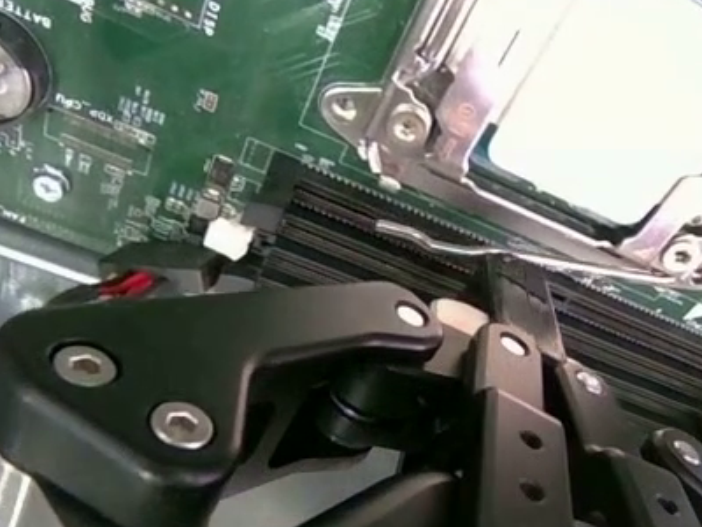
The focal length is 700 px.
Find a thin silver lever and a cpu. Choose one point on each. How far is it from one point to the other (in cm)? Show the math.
Thin silver lever: pixel (406, 231), depth ≈ 15.6 cm
Cpu: pixel (625, 90), depth ≈ 12.8 cm
Gap across the image ≈ 4.7 cm
Depth gap = 15.6 - 12.8 = 2.8 cm
Straight-line distance = √(gap across the image² + depth gap²) = √(4.7² + 2.8²) = 5.5 cm
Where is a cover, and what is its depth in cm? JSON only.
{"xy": [418, 76], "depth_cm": 12.9}
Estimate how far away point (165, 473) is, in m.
0.07
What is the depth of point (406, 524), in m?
0.08
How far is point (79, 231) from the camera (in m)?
0.16
